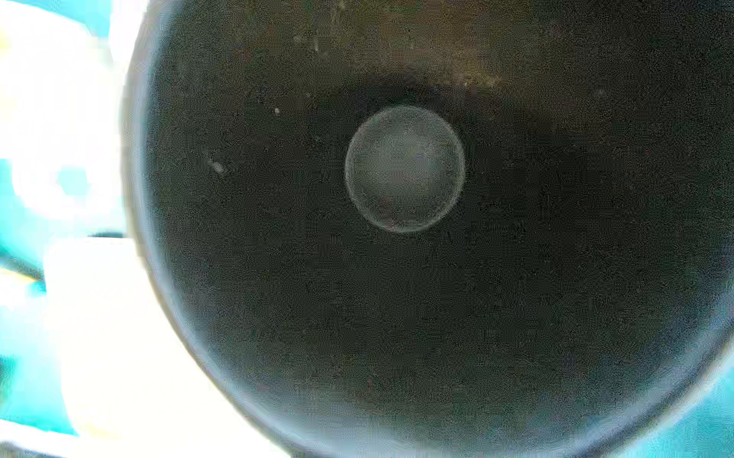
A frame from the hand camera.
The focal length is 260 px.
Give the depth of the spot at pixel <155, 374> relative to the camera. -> about 278 millimeters
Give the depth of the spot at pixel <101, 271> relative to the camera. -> about 272 millimeters
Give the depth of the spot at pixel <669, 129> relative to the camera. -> about 61 millimeters
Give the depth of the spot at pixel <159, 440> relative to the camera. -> about 287 millimeters
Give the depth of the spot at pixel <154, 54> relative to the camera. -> about 45 millimeters
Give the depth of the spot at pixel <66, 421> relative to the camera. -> about 303 millimeters
